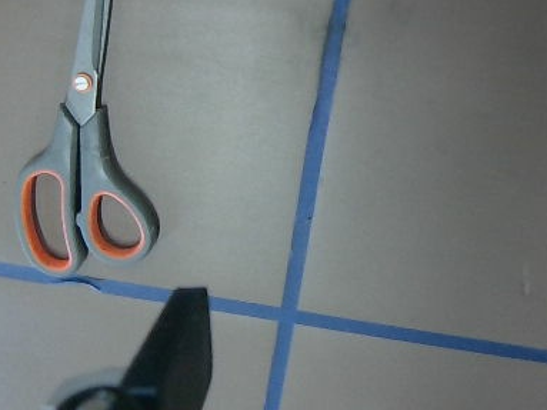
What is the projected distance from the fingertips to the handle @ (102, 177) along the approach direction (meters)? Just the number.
0.253
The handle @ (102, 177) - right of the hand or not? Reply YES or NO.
NO
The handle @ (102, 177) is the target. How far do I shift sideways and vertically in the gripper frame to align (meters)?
0.182 to the left / 0.057 down
